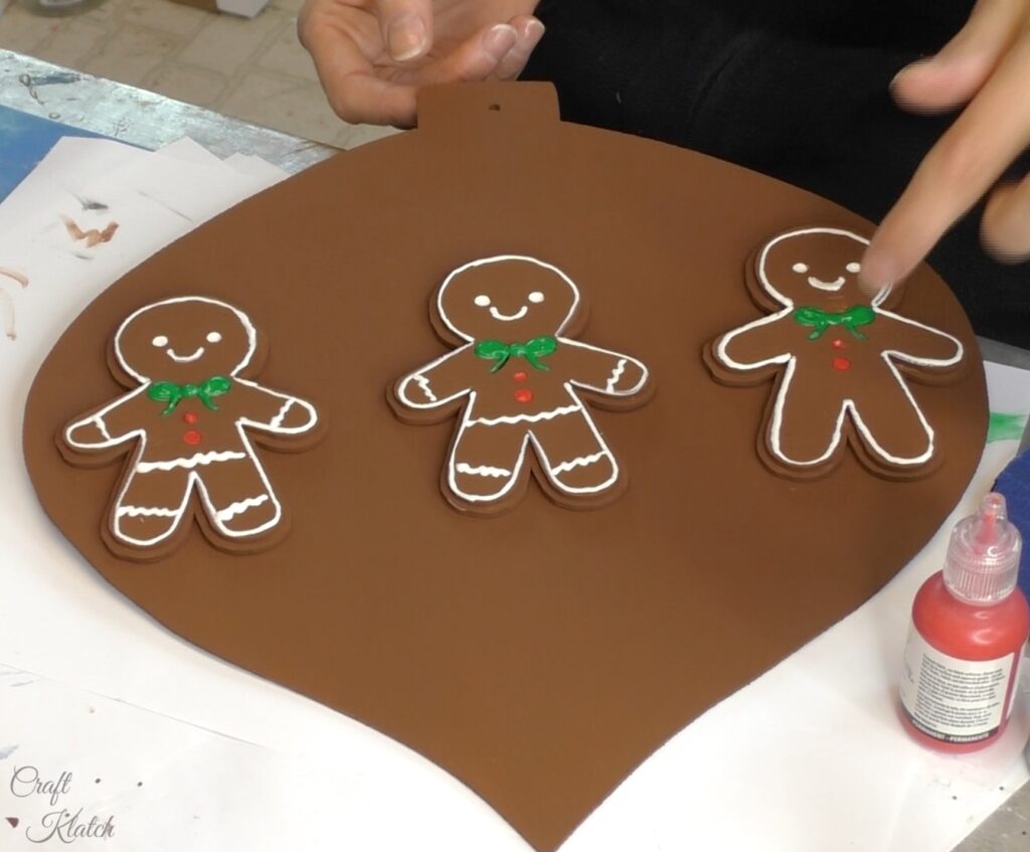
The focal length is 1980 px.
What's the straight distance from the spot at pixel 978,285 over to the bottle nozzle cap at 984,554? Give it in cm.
19.0
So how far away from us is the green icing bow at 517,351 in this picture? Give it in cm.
64.2
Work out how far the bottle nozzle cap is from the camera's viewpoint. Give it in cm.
53.6
